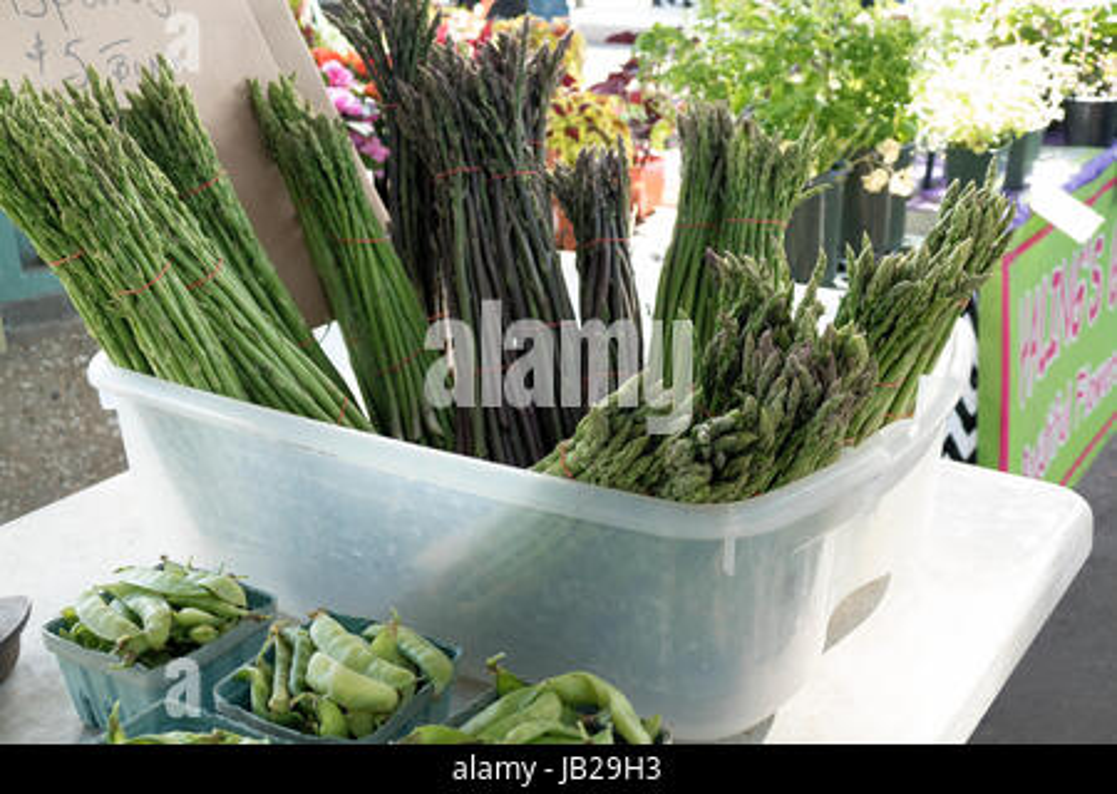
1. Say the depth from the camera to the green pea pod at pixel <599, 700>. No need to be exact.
Approximately 0.88 meters.
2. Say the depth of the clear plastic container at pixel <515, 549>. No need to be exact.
Approximately 0.96 meters.
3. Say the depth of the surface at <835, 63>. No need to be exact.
Approximately 2.01 meters.
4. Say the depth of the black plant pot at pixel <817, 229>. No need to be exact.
Approximately 1.87 meters.
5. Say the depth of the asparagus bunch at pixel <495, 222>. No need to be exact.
Approximately 1.16 meters.
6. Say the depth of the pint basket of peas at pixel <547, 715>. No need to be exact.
Approximately 0.87 meters.
